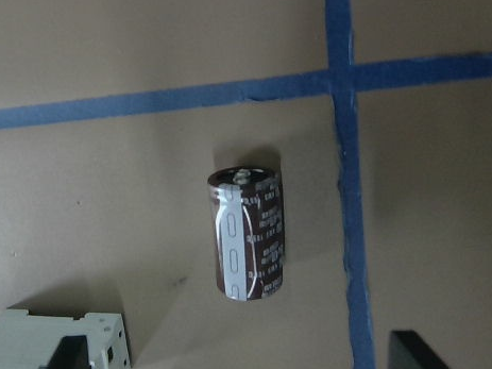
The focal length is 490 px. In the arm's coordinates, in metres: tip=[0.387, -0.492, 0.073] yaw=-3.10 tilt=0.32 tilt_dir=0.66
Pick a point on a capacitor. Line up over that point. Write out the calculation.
Capacitor: at (247, 196)
Going straight down, the gripper lands at: (254, 277)
Gap right in the image ≈ -0.005 m
Gap up in the image ≈ 0.035 m
Image right, in the arm's axes = (cos(yaw), sin(yaw)) = (cos(-3.10), sin(-3.10)) = (-0.999, -0.042)
Image up, in the arm's axes = (-sin(yaw), cos(yaw)) = (0.042, -0.999)
Move = gap right * image right + gap up * image up = -0.005 * (-0.999, -0.042) + 0.035 * (0.042, -0.999) = (0.006, -0.035) m
New position = tip + move = (0.387, -0.492) + (0.006, -0.035) = (0.393, -0.527) m
Length of the move = sqrt(0.006^2 + (-0.035)^2) = 0.036 m
Lined up before moving (within 0.02 m)? 0.036 >= 0.02, so no
